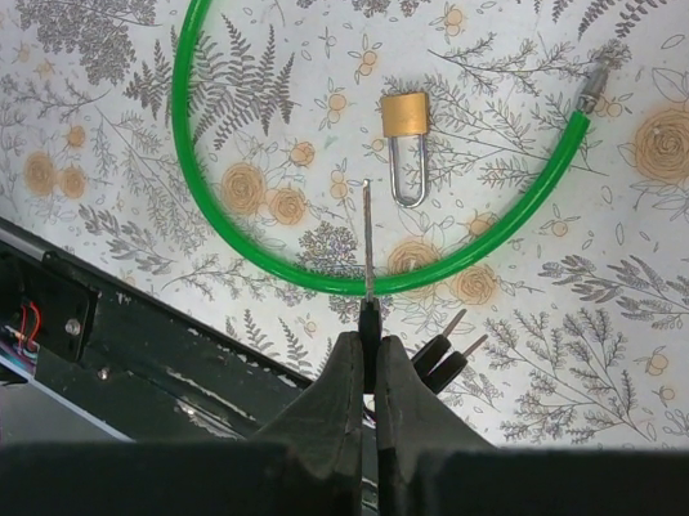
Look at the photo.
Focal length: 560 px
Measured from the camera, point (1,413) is 56.4 cm away.
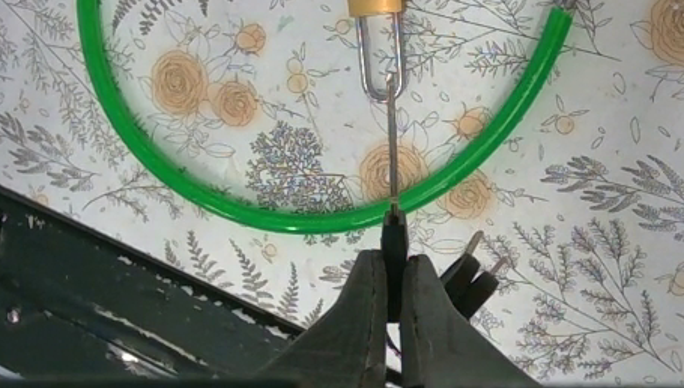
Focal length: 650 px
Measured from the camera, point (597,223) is 32.8 cm away.
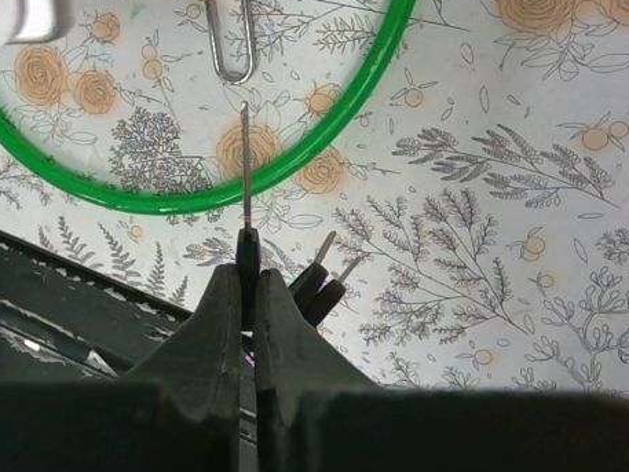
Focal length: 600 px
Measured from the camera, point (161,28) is 33.3 cm away.
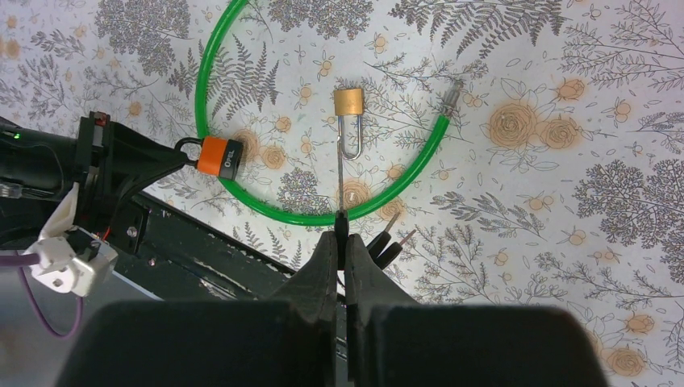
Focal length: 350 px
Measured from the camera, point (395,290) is 8.7 cm away.
